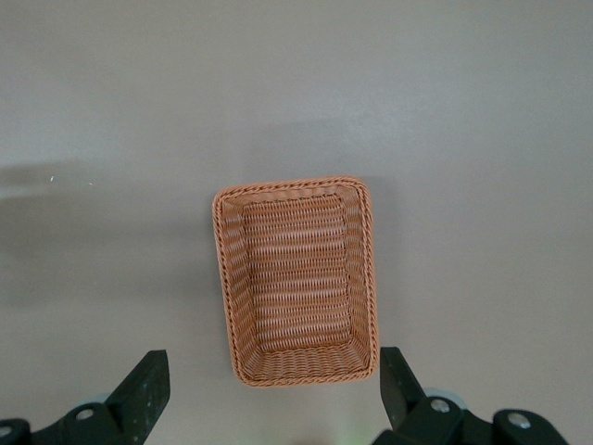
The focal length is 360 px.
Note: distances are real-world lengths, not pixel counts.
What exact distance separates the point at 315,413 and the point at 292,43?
2.151 feet

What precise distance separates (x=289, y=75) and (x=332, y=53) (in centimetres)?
7.6

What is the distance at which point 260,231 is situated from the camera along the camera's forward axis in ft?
2.03

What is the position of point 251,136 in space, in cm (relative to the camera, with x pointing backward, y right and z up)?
(-59.6, -7.9, 14.5)

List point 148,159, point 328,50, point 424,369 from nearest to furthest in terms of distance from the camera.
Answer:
point 328,50 → point 148,159 → point 424,369

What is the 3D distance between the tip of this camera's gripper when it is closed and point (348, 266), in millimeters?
467

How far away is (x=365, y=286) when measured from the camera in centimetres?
57.9

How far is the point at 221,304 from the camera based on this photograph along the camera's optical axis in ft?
2.12

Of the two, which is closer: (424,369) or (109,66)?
(109,66)

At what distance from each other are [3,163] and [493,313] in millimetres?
903

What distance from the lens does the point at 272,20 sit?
1.847 feet

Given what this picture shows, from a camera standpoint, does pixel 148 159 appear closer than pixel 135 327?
Yes

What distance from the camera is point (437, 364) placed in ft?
2.15

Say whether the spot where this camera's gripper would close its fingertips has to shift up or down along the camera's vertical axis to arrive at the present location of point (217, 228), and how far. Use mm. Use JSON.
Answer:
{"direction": "up", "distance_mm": 53}

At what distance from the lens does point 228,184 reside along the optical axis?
61.2cm

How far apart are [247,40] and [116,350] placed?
600 mm

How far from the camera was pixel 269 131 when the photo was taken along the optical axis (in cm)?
59.4

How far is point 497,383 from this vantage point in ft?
2.15

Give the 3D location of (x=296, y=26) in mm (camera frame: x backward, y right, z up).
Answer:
(-563, -4, 312)

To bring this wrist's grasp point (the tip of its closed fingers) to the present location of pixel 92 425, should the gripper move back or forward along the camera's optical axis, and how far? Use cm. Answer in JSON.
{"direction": "back", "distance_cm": 6.6}

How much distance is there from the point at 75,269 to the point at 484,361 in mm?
762

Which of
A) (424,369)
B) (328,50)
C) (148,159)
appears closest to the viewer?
(328,50)

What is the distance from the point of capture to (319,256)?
62.2cm

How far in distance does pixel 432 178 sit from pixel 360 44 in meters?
0.24

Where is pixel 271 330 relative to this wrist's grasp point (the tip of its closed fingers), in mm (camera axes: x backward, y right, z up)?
(-488, -40, -134)

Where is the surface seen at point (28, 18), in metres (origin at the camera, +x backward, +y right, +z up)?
(-0.578, -0.438, 0.333)

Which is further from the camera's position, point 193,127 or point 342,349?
point 342,349
